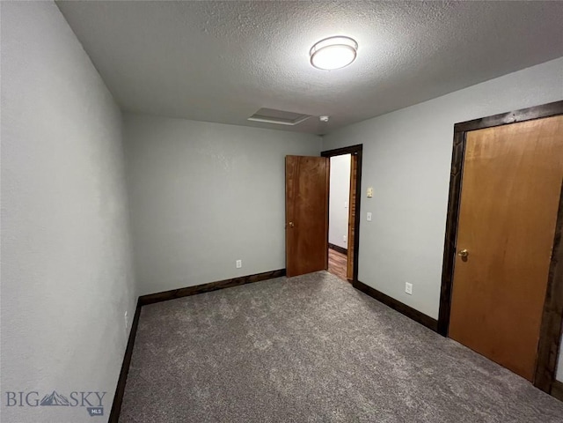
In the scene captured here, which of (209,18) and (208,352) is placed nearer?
(209,18)

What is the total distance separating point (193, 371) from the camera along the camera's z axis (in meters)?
1.90

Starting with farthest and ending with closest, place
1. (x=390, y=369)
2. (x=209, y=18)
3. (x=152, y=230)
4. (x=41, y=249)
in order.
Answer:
1. (x=152, y=230)
2. (x=390, y=369)
3. (x=209, y=18)
4. (x=41, y=249)

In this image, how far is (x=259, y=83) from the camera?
1.90m

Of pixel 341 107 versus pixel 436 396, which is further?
pixel 341 107

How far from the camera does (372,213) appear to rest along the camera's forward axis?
3.06 meters

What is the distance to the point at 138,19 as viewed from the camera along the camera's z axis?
117cm

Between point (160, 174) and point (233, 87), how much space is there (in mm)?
1535

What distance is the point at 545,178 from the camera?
5.39 ft

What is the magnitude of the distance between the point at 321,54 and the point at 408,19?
1.51 ft

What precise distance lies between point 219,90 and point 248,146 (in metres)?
1.36

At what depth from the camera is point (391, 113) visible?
2707 millimetres

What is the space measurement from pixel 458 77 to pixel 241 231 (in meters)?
2.91

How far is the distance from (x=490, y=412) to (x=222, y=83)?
9.91ft

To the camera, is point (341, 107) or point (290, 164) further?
point (290, 164)

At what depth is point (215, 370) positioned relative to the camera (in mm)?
1903

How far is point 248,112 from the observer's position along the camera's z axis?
8.70 ft

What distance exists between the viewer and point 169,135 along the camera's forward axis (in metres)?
2.89

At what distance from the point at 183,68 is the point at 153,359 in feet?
7.73

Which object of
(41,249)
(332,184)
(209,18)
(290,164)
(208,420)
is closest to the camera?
(41,249)

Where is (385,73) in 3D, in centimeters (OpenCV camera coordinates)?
(77, -102, 174)

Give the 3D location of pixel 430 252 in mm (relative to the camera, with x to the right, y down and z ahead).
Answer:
(1526, 419, 2395)

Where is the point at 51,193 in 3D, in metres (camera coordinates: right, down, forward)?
(-0.92, -0.07, 0.93)
